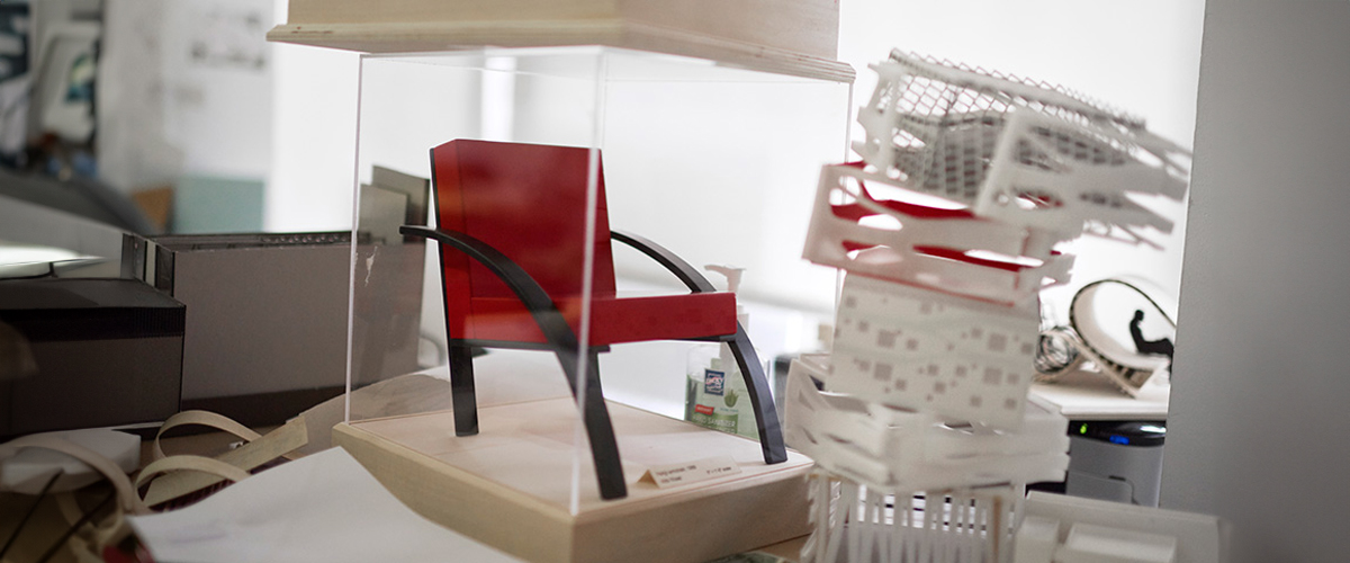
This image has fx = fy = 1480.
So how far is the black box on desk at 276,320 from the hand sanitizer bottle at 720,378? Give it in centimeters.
43.9 cm or so.

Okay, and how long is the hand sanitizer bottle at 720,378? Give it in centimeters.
14.2 cm or so.

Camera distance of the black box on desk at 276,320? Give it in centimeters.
Somewhere near 141.0 cm.

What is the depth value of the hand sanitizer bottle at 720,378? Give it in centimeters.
Estimated at 128.9 cm.

